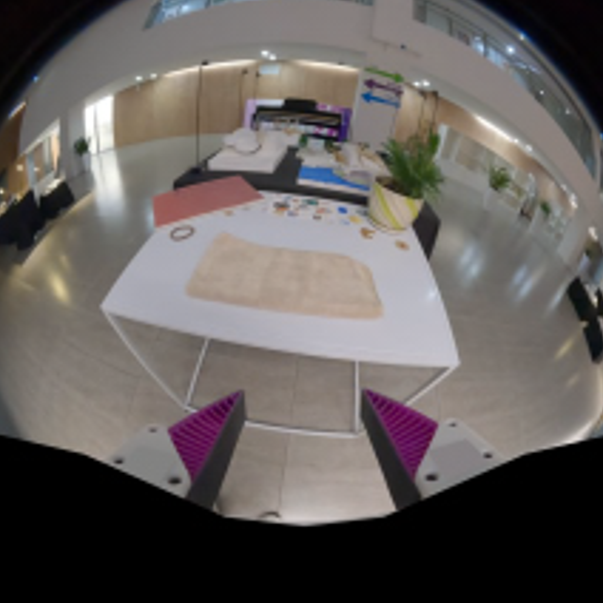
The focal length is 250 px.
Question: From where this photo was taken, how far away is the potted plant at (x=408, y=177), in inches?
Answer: Close to 23.5 inches.

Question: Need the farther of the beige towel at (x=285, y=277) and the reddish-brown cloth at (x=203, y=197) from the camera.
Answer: the reddish-brown cloth

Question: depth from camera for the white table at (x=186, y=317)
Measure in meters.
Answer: I'd estimate 0.450 meters.

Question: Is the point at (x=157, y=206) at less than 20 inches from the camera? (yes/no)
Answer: no

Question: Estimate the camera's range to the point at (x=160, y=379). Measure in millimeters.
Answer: Somewhere near 766 millimeters.

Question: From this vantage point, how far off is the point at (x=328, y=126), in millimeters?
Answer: Close to 3120 millimeters.

